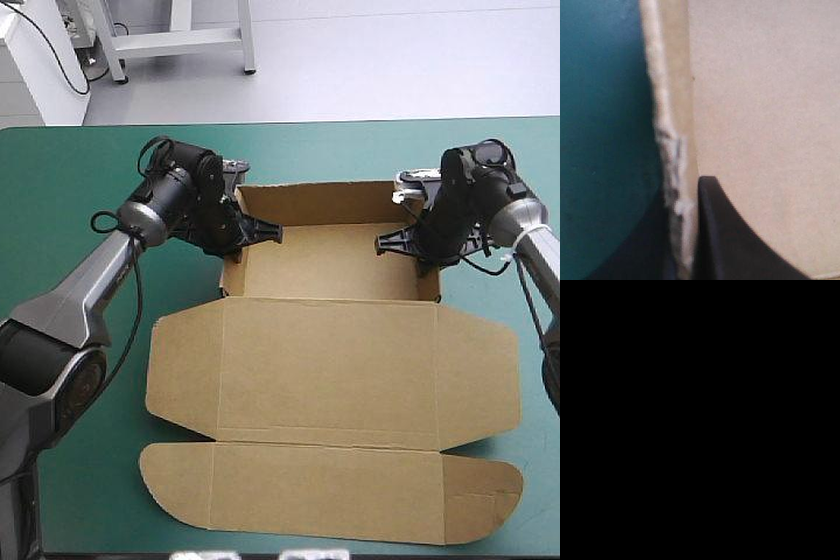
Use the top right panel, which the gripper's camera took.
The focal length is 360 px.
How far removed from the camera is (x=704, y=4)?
171 millimetres

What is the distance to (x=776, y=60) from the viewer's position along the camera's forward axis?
0.596 ft

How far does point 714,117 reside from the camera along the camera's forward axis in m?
0.185

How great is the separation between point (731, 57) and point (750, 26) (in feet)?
0.058

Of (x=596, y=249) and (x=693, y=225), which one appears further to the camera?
(x=596, y=249)

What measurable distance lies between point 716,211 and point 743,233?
12mm

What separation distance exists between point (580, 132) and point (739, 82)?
84 mm

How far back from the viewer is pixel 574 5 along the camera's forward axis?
0.166 metres

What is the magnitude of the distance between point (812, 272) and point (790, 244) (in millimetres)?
22

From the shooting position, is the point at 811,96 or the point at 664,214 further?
the point at 811,96

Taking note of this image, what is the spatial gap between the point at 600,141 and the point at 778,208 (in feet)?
0.331

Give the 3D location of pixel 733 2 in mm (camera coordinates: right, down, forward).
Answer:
(16, -67, 172)

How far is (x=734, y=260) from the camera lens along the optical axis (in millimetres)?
74

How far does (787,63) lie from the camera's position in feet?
0.599

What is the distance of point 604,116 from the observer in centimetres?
18.1

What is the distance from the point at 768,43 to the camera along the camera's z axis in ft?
0.587

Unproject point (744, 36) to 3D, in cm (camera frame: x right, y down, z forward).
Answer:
(2.2, -5.1, 17.7)

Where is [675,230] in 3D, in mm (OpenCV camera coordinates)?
(-6, 21, 87)

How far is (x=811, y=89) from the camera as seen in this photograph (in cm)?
18.7

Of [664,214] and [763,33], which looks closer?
[664,214]

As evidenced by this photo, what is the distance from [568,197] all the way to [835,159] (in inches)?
5.58
